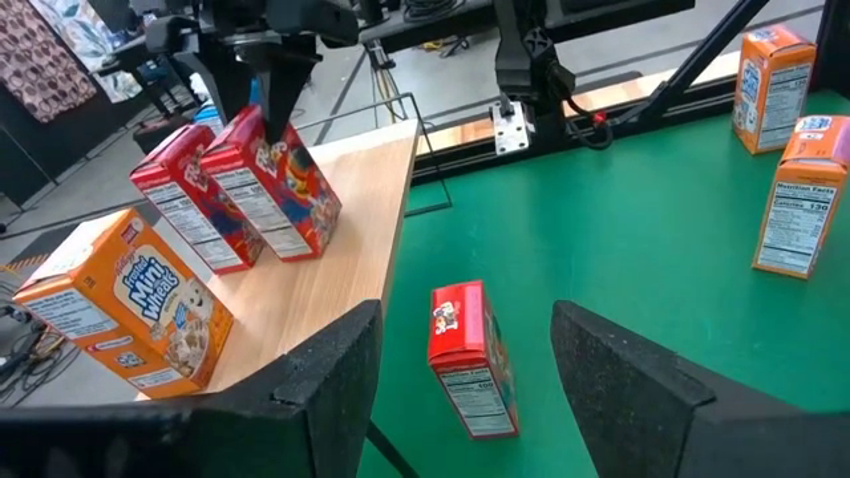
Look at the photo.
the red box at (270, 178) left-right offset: 13.9 cm left
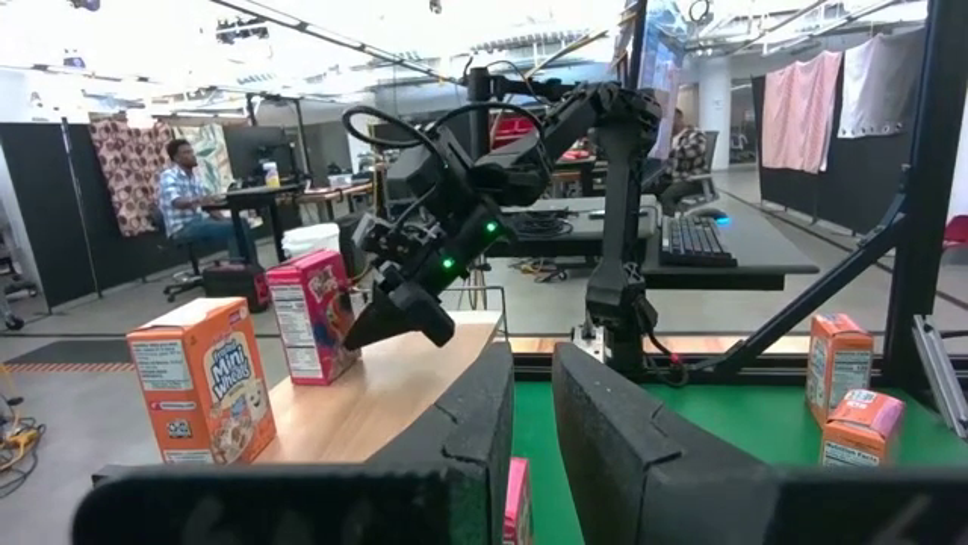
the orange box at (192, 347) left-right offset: 20.6 cm left
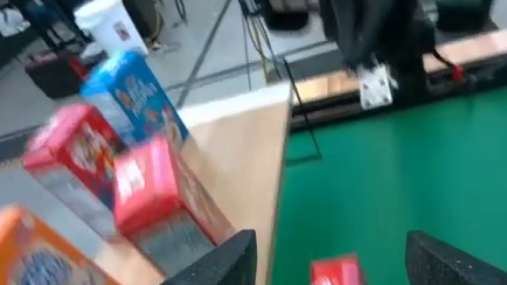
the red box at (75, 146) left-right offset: 20.8 cm left
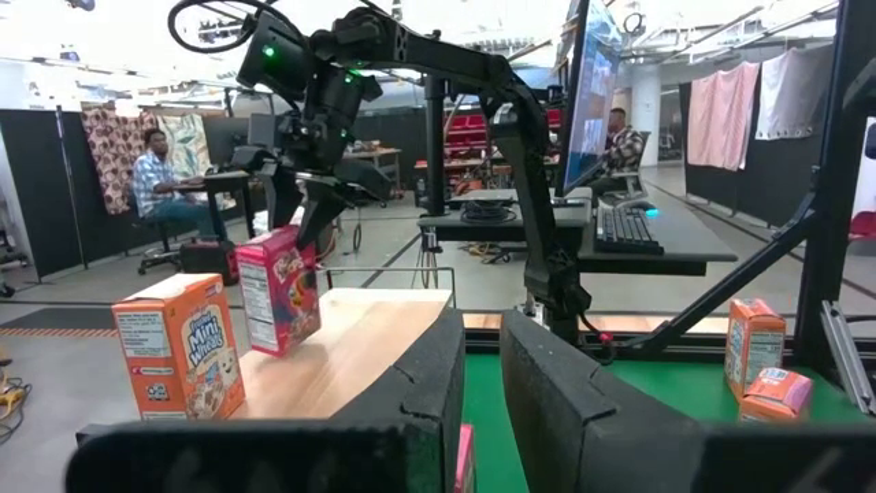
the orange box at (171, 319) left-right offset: 20.7 cm left
